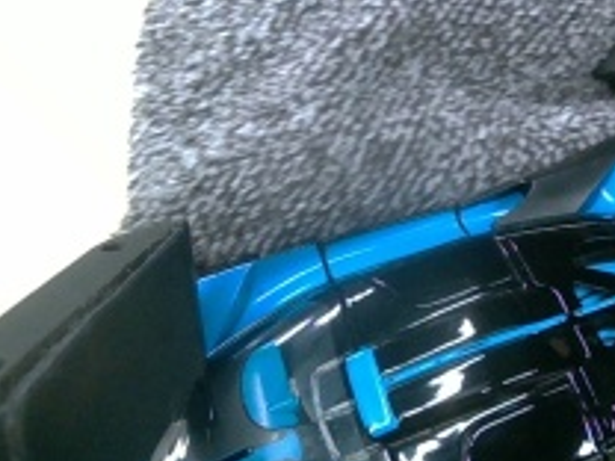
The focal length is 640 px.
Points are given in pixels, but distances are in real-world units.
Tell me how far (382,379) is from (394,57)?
59 mm

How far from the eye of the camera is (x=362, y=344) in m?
0.09

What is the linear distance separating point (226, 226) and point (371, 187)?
0.02 metres

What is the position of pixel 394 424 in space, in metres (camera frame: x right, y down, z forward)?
(0.011, 0.024, 0.080)

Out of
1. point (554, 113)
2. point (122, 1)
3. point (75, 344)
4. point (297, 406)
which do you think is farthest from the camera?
point (122, 1)

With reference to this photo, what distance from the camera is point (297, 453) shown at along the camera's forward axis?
0.09 meters

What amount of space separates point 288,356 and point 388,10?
63mm

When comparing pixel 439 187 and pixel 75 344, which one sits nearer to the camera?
pixel 75 344

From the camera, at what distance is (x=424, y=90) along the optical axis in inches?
4.48

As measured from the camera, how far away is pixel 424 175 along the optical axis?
0.11 m

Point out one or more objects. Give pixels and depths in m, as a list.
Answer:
- blue-and-black toy car (474,385): 0.081 m
- grey cloth (400,87): 0.113 m

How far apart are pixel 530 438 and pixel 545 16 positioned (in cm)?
8.0

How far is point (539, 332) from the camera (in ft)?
0.27

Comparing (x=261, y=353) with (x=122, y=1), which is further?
(x=122, y=1)

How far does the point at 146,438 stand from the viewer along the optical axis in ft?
0.26

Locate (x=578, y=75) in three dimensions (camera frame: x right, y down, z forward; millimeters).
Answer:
(54, -31, 121)

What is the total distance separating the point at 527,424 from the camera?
79 millimetres

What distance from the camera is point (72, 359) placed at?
6.7 centimetres
